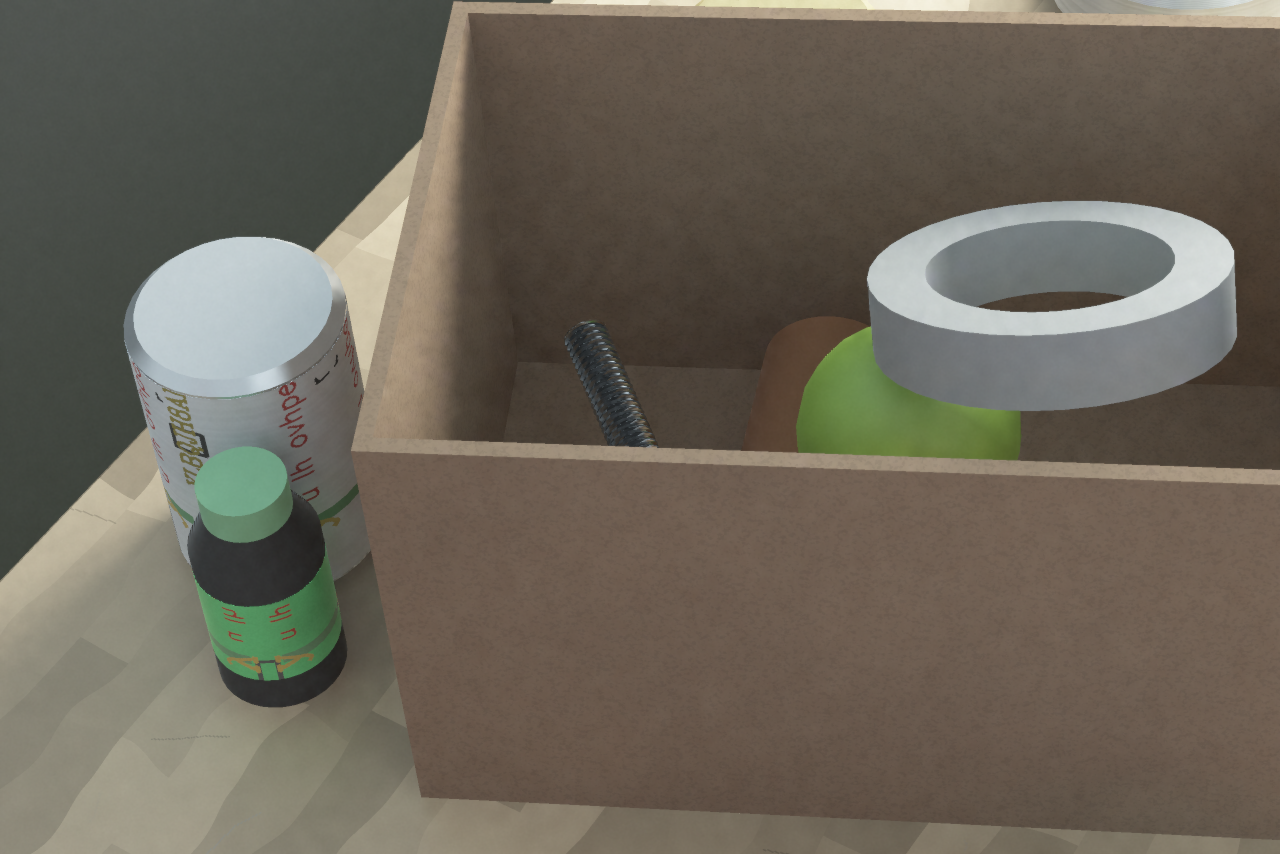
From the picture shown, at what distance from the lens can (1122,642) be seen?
0.998 meters

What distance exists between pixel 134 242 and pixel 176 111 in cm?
7.1

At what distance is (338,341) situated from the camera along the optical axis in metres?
1.097

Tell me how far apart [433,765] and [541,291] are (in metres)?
0.196

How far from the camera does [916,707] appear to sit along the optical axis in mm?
1033

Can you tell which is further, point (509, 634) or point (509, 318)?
point (509, 318)

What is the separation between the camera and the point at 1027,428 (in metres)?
1.185

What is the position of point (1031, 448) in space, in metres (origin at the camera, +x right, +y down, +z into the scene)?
(0.138, 0.008, 1.178)

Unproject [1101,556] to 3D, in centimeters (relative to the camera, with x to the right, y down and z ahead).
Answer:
(13.4, 3.8, 97.0)

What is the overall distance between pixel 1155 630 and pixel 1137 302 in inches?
3.84

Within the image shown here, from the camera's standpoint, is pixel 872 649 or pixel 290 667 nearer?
pixel 872 649

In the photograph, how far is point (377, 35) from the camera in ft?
6.106

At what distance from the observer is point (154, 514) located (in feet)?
3.908

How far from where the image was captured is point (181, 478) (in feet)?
3.681

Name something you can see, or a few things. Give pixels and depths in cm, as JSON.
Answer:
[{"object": "can", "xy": [252, 376], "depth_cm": 108.1}, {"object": "bottle", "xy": [264, 581], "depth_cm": 108.1}]

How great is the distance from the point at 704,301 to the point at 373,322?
0.444 ft

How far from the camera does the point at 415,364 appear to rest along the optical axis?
103.6 cm
